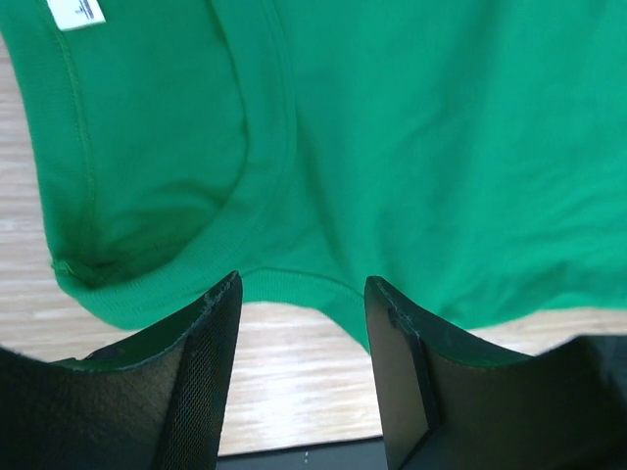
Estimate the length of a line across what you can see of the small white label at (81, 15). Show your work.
Real size ≈ 1.9 cm
Opposite edges: (53, 15), (103, 15)
Size in pixels = 103 - 53 = 50 px
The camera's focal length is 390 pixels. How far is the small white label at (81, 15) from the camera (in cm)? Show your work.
Distance = focal length × real size / size in pixels = 390 × 1.9 / 50 = 14.8 cm
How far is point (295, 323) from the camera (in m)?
0.232
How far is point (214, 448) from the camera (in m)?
0.104
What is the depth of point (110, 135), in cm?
17.6
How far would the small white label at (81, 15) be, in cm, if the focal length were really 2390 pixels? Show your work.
Distance = focal length × real size / size in pixels = 2390 × 1.9 / 50 = 90.8 cm
